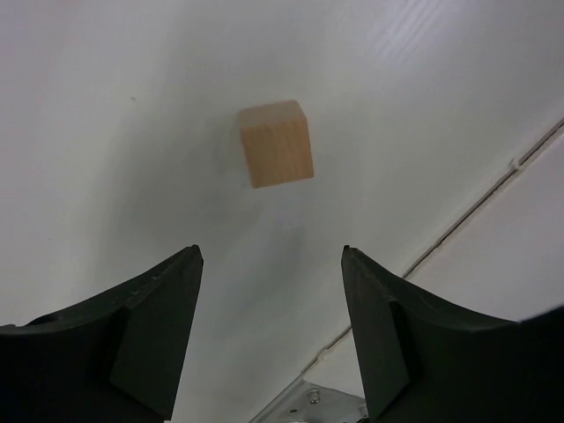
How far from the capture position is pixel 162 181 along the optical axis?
18.5cm

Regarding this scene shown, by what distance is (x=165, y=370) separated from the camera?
0.101m

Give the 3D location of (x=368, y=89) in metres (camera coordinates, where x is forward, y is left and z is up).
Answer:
(0.171, -0.041, 0.061)

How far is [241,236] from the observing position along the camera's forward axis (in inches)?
8.23

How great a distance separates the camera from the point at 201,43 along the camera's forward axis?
0.152 meters

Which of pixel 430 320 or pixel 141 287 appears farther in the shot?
pixel 141 287

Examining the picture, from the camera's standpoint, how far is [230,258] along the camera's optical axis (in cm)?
21.7

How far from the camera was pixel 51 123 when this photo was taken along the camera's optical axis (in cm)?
16.3

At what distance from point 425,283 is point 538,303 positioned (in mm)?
105

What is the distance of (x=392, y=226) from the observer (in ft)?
0.713

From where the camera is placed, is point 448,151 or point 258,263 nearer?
point 448,151

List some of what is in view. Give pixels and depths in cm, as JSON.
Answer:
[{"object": "metal bracket", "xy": [317, 401], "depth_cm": 29.5}]

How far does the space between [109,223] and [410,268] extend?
19.3 centimetres

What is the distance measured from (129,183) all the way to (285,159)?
8.8 cm

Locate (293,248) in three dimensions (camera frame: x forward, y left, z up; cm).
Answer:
(21.8, -0.5, -2.3)

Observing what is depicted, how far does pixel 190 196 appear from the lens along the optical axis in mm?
191

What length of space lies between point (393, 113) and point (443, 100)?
1.06 inches

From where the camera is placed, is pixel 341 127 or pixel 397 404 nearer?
pixel 397 404
